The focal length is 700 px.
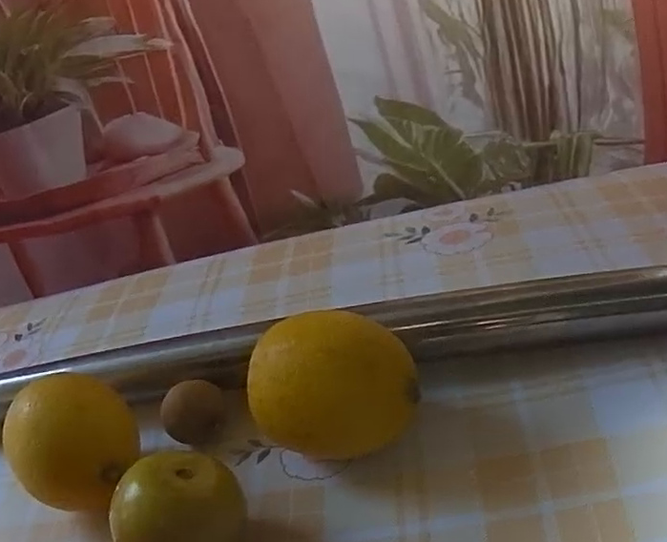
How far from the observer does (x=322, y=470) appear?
0.27m

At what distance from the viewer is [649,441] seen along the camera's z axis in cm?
23.8

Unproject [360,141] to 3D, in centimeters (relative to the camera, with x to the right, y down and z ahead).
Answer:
(2.7, -12.9, 70.7)

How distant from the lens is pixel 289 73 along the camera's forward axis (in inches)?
26.63

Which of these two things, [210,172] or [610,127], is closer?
[610,127]

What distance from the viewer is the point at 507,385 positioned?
28.1 cm

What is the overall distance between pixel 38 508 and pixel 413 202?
52.1cm

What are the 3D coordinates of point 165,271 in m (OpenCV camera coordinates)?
(-0.108, -0.001, 0.461)

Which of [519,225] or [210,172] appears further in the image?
[210,172]

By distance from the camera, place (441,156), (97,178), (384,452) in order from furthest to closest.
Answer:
(97,178) → (441,156) → (384,452)

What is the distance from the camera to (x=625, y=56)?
60.0cm

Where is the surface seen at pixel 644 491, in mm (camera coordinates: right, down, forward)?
(107, 70, 220)

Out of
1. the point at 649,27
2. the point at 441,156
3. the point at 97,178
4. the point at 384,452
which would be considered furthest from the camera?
the point at 97,178

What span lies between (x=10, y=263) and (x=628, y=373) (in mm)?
754

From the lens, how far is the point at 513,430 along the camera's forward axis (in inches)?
10.22

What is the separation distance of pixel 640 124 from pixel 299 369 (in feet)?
1.70

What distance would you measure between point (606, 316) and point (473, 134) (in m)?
0.43

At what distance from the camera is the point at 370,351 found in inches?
9.72

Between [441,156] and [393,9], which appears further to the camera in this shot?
[441,156]

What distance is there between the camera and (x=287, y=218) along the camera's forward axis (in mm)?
762

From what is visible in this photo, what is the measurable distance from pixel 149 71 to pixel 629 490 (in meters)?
0.60

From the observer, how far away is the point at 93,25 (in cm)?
65.6

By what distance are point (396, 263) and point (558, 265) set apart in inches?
3.46
